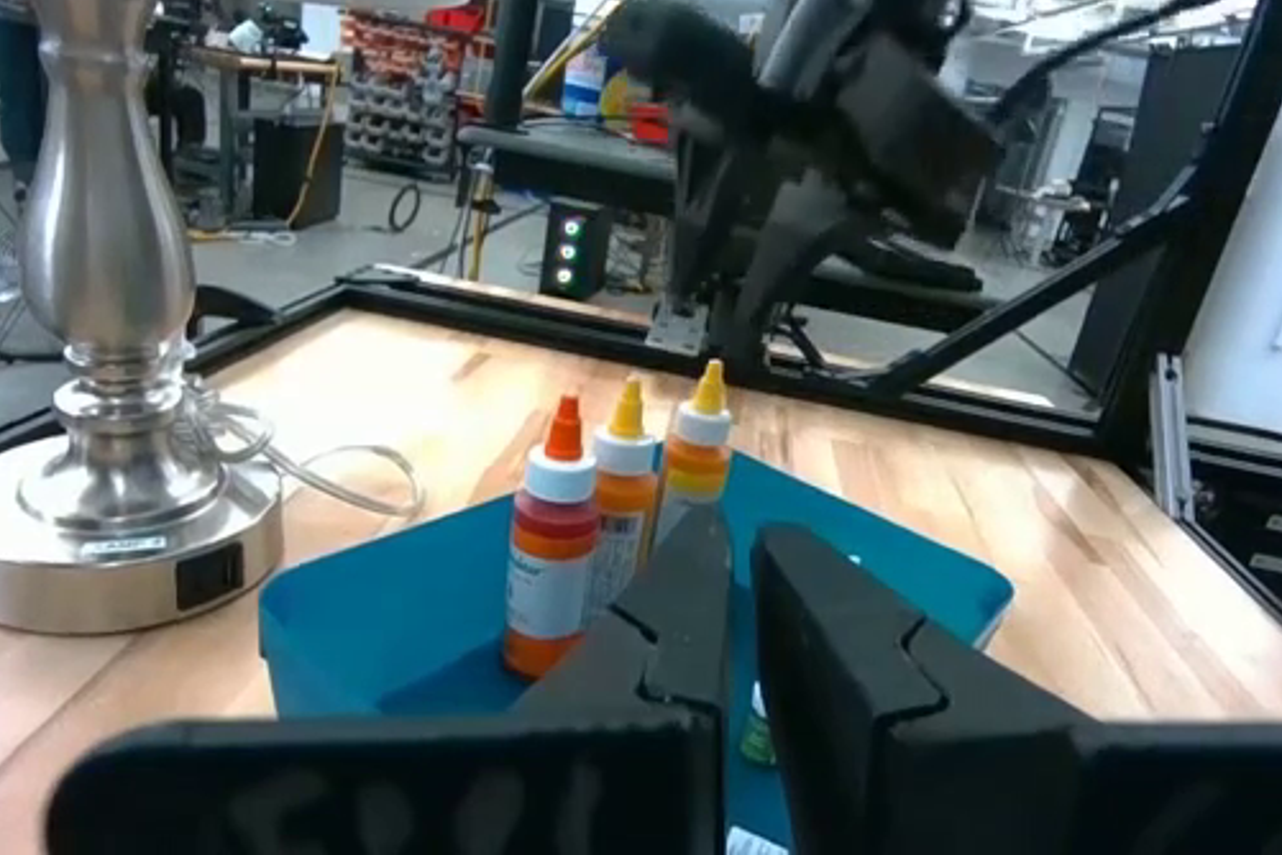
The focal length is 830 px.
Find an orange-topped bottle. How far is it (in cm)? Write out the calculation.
Location: (556, 513)
Edges: (512, 532), (596, 540)
Apparent size = √((596 − 512)² + (540 − 532)²) = 84 px
True size ≈ 3.4 cm
Depth = focal length × true size / apparent size = 830 × 3.4 / 84 = 33.6 cm
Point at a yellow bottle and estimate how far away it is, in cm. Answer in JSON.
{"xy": [694, 454], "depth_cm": 39.0}
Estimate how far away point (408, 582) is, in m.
0.33
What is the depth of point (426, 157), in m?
4.72
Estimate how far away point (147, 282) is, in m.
0.35
